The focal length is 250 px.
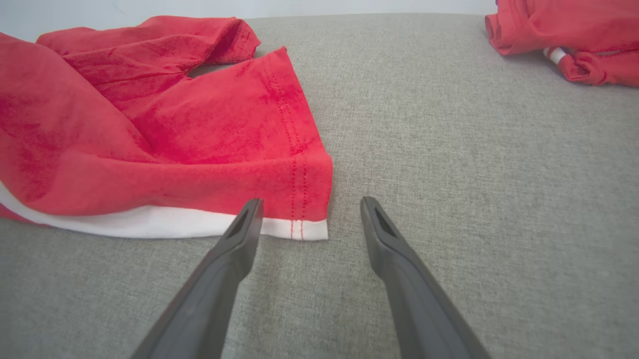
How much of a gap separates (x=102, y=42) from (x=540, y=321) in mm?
336

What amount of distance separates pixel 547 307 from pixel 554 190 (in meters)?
0.06

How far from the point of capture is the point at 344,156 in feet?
0.48

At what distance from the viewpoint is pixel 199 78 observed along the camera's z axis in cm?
17.6

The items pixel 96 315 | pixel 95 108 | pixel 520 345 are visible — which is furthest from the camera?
pixel 95 108

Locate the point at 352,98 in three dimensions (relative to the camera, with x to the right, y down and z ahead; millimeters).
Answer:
(24, -73, 179)

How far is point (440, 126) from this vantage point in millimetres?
155

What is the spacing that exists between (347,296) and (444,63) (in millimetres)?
204

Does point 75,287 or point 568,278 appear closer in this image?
point 568,278

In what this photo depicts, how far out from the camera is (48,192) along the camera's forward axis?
0.15 m

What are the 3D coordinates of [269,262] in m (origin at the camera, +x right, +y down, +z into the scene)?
(-0.024, 0.030, 0.116)

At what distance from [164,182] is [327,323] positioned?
11.3 centimetres

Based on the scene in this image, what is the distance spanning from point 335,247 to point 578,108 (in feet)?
0.63

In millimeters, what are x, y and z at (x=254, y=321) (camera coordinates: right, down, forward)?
(-28, 53, 104)

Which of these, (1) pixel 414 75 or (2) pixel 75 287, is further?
(1) pixel 414 75

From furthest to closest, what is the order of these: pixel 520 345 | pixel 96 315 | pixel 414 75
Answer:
pixel 414 75
pixel 96 315
pixel 520 345

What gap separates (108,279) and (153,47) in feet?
0.60

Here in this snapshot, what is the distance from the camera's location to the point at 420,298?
0.07 m

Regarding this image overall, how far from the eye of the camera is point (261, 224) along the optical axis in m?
0.11

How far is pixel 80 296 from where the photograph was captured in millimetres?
121

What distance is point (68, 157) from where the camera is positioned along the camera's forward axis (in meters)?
0.15

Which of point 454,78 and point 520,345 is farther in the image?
point 454,78

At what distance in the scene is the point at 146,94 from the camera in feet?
0.60
